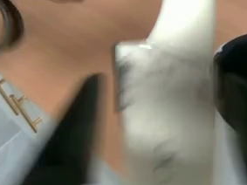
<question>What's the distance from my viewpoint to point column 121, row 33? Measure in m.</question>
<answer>0.574 meters</answer>
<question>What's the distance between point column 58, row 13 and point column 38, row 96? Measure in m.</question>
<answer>0.240 meters</answer>
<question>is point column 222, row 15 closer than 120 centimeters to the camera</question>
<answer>yes</answer>
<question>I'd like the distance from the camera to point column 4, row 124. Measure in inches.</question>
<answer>47.4 inches</answer>
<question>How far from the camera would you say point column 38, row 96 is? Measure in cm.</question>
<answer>49.8 centimeters</answer>
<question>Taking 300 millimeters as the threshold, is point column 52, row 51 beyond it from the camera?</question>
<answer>yes</answer>
